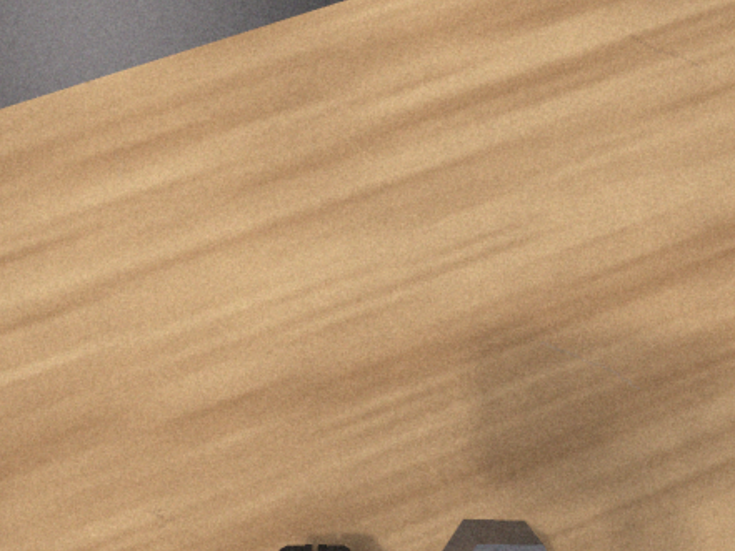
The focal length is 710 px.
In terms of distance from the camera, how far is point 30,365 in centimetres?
15.3

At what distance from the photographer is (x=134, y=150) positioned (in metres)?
0.152

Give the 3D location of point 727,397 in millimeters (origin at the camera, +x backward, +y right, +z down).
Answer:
(-169, 87, 29)

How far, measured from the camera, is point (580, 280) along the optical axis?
16.4 cm

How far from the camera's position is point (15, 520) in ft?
0.508

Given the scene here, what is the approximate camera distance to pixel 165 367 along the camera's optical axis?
15.6cm

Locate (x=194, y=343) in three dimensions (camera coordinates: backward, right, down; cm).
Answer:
(-15.6, -3.8, 1.5)

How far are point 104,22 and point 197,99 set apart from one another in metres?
0.025

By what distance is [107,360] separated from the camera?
15.4 cm

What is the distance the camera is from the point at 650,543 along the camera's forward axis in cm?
16.9

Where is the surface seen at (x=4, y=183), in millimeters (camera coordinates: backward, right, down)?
(-150, -76, -19)

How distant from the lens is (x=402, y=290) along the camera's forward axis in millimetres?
160

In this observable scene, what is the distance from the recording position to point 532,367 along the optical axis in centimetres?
16.4

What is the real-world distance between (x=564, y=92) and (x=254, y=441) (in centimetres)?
10.6
